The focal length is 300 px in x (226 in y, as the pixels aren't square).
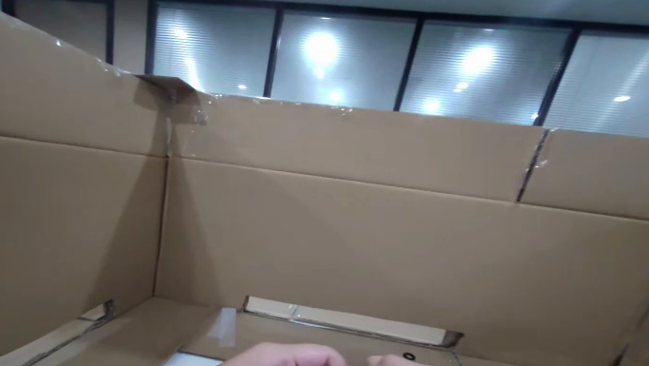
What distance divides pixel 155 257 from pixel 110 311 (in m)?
0.174

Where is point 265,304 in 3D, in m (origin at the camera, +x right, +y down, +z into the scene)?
(-0.156, 0.422, 0.714)

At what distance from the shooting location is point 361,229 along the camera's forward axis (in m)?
0.624

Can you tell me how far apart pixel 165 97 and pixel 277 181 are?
32.0cm

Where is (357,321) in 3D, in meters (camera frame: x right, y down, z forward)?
(0.086, 0.472, 0.693)

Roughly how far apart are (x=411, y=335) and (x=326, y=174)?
1.807 feet

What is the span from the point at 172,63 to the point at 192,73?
15.49 inches

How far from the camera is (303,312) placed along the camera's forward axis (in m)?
0.693

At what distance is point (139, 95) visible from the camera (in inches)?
23.36

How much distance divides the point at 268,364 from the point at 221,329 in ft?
1.722

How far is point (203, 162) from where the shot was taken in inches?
25.89

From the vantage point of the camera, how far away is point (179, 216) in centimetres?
66.8

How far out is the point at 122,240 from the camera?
0.566 meters

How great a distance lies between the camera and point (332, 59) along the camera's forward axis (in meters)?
3.413

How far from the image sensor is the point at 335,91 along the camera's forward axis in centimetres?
457.0

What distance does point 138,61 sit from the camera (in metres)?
2.697

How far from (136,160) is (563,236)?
85.0 cm

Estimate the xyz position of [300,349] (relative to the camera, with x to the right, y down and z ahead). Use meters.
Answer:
(-0.015, 0.142, 0.167)
